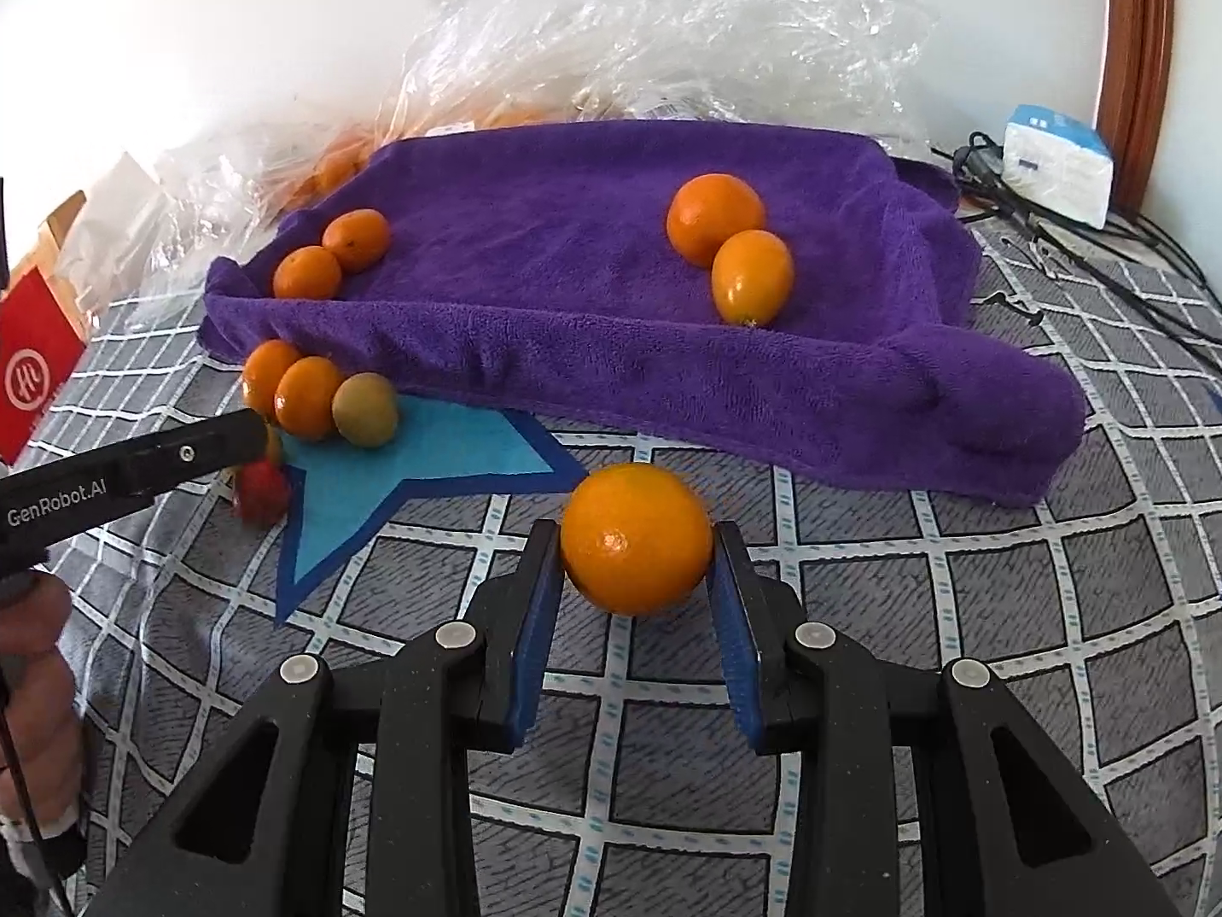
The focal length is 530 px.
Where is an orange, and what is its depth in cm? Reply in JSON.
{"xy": [636, 539], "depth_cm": 10.3}
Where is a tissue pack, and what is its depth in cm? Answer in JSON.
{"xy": [1056, 163], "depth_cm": 25.1}
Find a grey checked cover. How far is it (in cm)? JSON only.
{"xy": [924, 633], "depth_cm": 11.1}
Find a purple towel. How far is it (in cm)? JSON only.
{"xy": [583, 300], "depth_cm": 21.9}
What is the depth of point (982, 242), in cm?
22.8
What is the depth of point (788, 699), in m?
0.068
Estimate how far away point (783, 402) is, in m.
0.144
